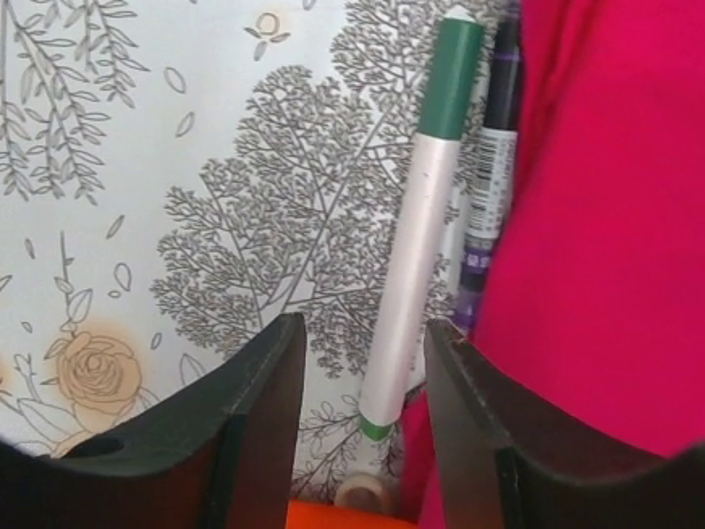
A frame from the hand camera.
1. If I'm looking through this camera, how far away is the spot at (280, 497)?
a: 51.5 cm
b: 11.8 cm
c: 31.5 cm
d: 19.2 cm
b
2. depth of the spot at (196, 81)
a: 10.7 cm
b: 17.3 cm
b
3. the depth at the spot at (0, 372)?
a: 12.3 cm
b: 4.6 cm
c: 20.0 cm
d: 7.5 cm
c
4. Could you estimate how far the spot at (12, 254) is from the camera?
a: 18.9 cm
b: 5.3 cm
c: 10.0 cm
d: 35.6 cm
a
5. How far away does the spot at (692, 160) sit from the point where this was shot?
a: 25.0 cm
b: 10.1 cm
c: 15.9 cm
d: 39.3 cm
c
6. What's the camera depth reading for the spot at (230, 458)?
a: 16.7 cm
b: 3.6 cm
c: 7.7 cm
c
